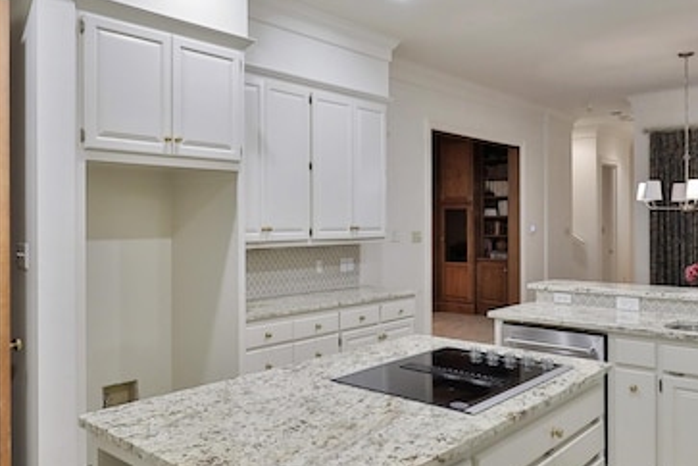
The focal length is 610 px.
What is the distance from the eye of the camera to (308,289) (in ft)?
15.3

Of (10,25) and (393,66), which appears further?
(393,66)

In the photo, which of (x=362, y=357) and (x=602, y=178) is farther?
(x=602, y=178)

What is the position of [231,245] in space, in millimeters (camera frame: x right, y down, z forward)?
(-661, 68, 3365)

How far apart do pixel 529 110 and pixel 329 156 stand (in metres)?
4.19

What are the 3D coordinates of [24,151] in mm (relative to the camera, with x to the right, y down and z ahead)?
(-1413, -355, 2535)

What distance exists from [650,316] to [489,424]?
8.18 ft

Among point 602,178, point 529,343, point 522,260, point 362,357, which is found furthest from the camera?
point 602,178

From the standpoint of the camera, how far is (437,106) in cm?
614

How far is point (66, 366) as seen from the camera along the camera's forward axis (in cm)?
258

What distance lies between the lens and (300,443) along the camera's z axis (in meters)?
1.53

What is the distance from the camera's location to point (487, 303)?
887cm

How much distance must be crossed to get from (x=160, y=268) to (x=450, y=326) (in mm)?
5011

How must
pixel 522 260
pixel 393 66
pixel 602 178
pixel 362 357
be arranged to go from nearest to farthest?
pixel 362 357, pixel 393 66, pixel 522 260, pixel 602 178

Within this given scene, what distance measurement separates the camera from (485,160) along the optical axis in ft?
29.9

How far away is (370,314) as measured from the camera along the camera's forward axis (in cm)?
438

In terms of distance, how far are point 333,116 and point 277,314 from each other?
1559 millimetres

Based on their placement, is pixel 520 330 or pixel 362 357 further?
pixel 520 330

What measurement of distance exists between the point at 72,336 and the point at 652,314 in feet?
10.6

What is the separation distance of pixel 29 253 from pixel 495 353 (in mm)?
1992

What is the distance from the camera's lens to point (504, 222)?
8.97 metres

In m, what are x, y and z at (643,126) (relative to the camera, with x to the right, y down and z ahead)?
(3.42, -1.26, 7.31)

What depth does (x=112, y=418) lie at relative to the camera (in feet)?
5.51
